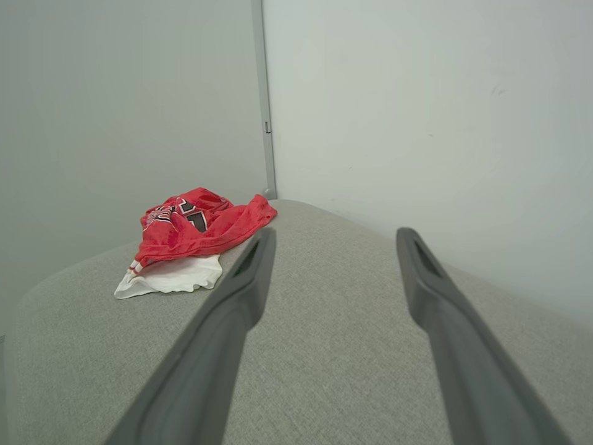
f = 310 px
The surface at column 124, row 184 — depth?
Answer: Looks like 80.4 cm.
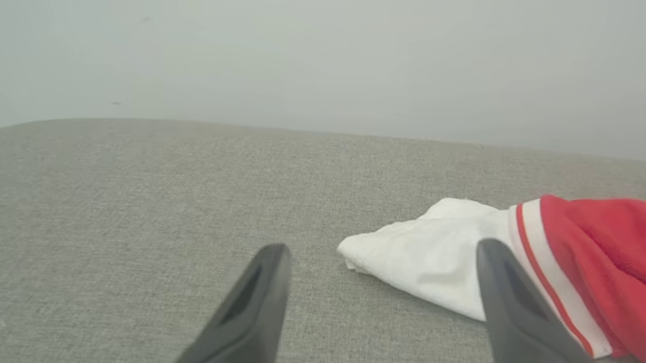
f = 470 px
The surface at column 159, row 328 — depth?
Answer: Looks like 23.9 cm.
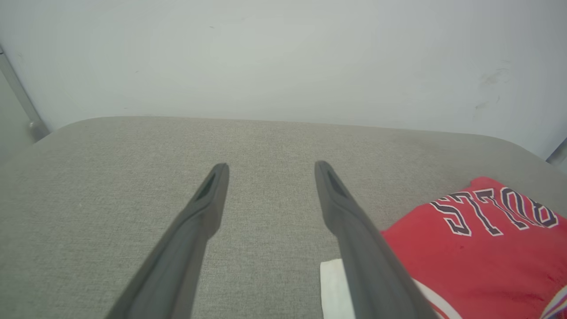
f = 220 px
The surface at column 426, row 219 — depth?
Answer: Looks like 24.0 cm.
